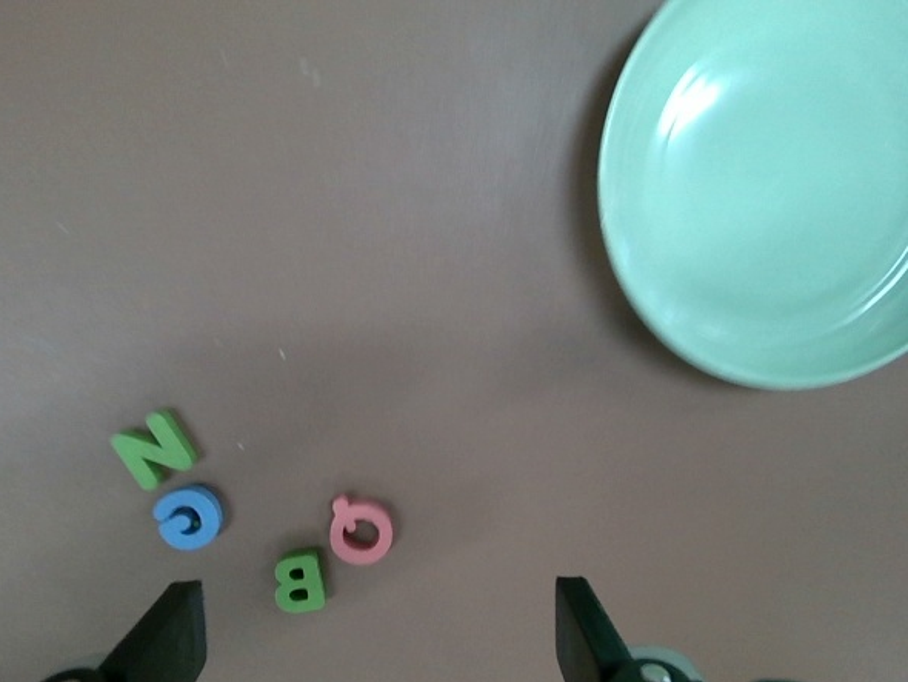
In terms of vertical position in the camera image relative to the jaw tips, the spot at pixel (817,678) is further down.
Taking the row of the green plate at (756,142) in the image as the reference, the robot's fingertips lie below it.
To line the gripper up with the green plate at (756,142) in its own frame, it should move 17 cm right and 15 cm up.
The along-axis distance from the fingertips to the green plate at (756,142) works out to 13 cm.
